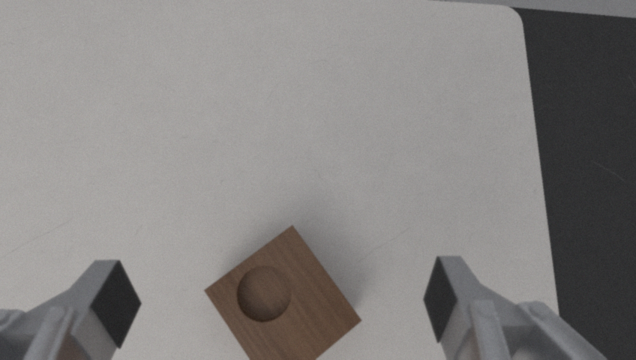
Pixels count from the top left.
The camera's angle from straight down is 12 deg.
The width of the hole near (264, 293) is 2.8 cm.
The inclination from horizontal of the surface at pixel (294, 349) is 0 deg.
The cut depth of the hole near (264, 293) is 0.7 cm.
